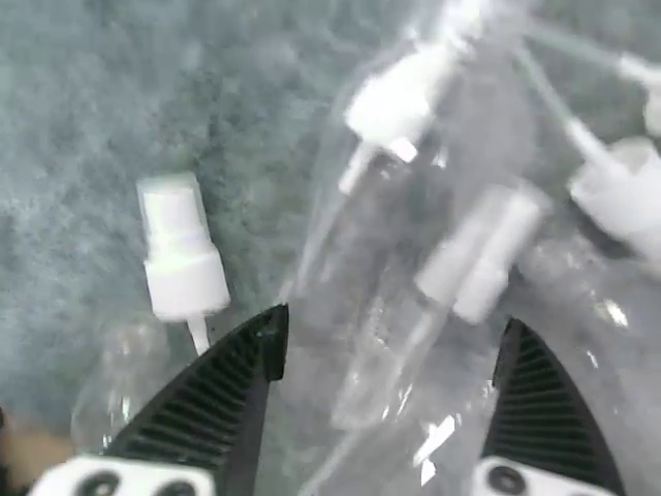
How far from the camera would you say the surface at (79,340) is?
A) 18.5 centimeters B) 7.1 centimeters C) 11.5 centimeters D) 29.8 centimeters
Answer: A)
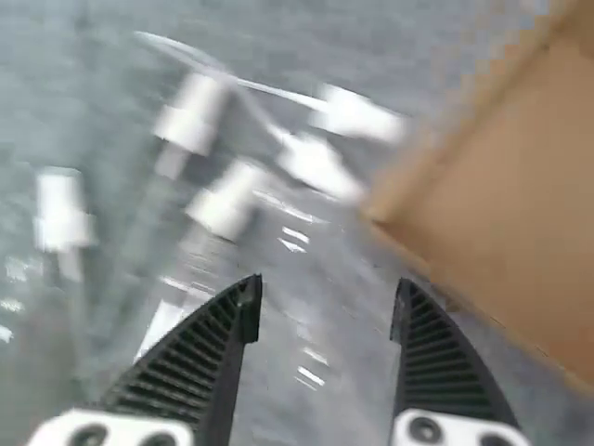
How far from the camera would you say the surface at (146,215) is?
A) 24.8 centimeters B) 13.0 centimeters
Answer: A)
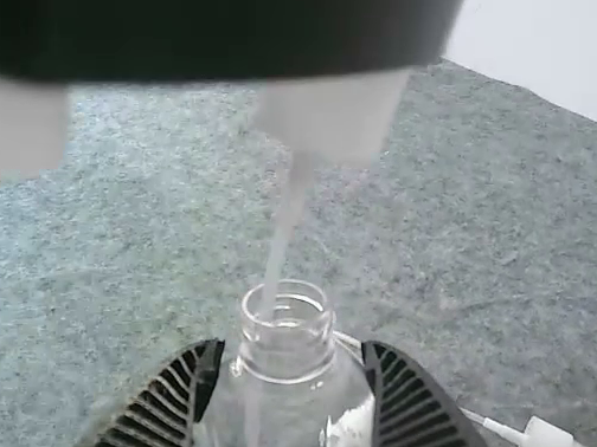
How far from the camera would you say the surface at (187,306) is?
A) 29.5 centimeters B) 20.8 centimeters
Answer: A)
